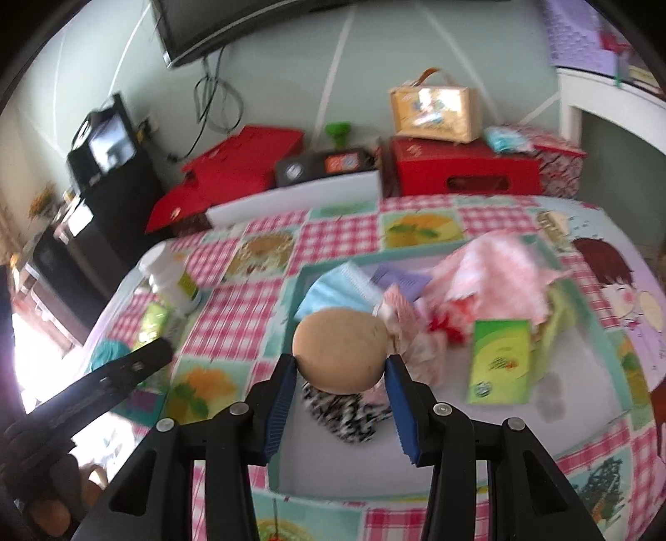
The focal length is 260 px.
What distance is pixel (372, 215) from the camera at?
Its depth is about 38.7 cm.
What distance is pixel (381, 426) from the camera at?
Its depth is about 17.5 cm.
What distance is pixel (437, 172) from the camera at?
Its depth is about 44.3 cm.
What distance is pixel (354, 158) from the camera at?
Its depth is about 44.3 cm.
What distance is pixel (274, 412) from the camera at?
Its depth is about 8.0 cm.
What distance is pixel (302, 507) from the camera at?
Its depth is about 14.1 cm.
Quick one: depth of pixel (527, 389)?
13.5 cm or so.
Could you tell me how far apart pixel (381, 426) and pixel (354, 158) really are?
I'd say 45.0 cm.
